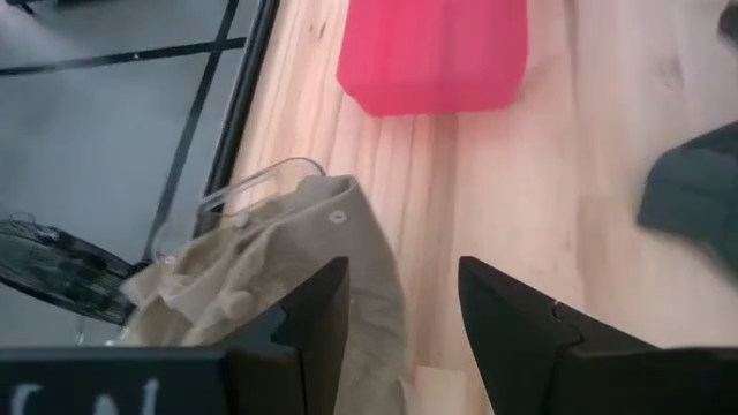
Question: Can you tell how far pixel (382, 296) is from the camera? Answer in a sentence.
Answer: The range from the camera to pixel (382, 296) is 22.5 centimetres.

Question: what's the real distance pixel (393, 150) to pixel (246, 318)
Answer in a sentence.
Answer: Measured in 3D, the distance from pixel (393, 150) to pixel (246, 318) is 26.7 centimetres.

Question: Which has the lower depth value, pixel (393, 150) or pixel (6, 303)? Answer in a sentence.
Answer: Of pixel (393, 150) and pixel (6, 303), the lower depth value goes to pixel (393, 150).

Question: What's the range from the camera to pixel (700, 164)? Answer in a sentence.
Answer: From where the picture was taken, pixel (700, 164) is about 29.4 centimetres away.

